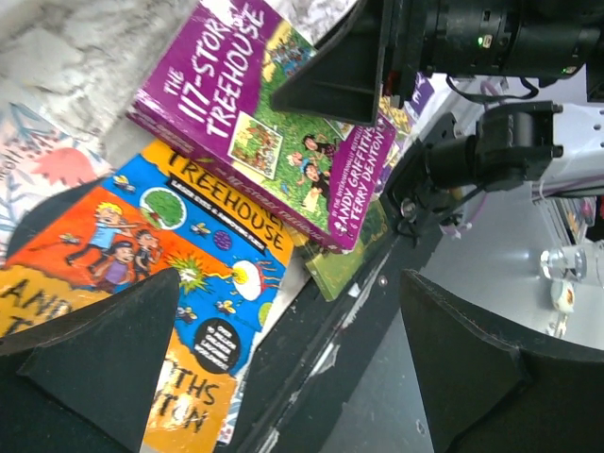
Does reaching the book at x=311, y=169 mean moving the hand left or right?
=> right
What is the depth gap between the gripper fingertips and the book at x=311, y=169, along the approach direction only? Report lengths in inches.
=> around 5.7 inches
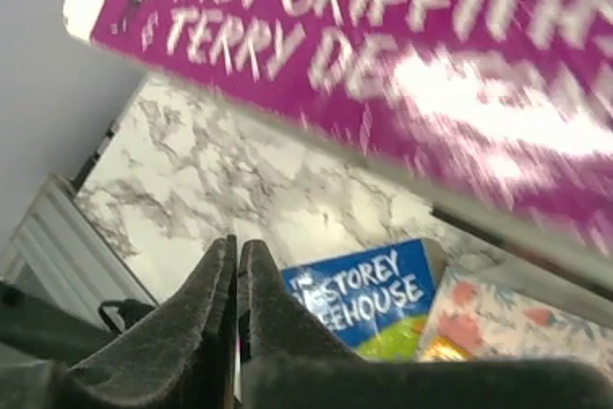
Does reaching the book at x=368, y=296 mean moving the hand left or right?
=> right
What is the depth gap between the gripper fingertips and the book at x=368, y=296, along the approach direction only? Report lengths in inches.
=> around 5.8 inches
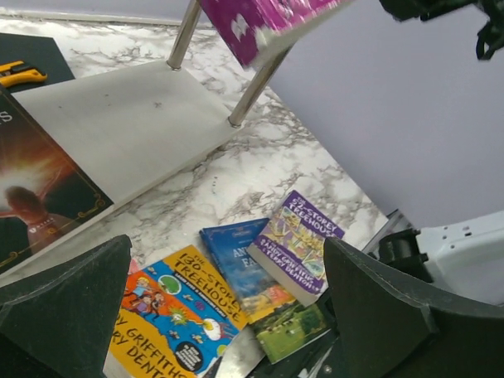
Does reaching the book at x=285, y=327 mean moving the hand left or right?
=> right
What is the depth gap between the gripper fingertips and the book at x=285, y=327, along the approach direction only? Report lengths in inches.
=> around 3.0 inches
